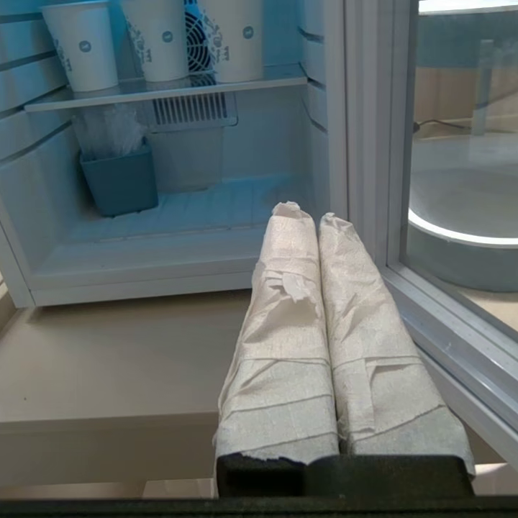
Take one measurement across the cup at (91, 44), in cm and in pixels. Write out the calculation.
Real size ≈ 6.0 cm
Endpoints: (56, 50), (112, 42)
Apparent size = √((112 − 56)² + (50 − 42)²) = 57 px
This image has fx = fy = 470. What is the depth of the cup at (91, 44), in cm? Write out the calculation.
Distance from the camera = focal length × real size ÷ apparent size = 470 × 6.0 ÷ 57 = 49.5 cm
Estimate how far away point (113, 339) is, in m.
0.46
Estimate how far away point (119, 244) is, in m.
0.52
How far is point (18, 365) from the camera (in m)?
0.44
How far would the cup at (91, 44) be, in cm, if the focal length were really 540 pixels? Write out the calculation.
Distance from the camera = focal length × real size ÷ apparent size = 540 × 6.0 ÷ 57 = 56.8 cm
